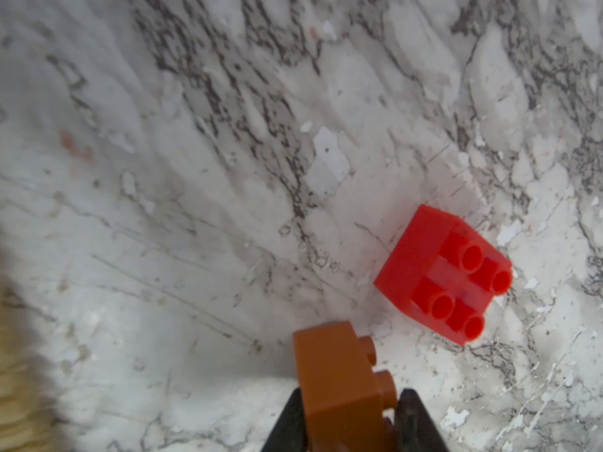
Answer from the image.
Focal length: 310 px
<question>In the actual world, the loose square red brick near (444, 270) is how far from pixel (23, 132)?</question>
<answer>10.4 centimetres.</answer>
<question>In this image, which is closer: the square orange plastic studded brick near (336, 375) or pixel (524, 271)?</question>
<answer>The square orange plastic studded brick near (336, 375).</answer>
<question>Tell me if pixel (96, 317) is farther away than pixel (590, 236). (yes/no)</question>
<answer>No.</answer>
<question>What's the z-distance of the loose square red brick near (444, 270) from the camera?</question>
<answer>8.3 centimetres.</answer>
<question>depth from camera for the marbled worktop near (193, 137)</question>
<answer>8.2 centimetres.</answer>
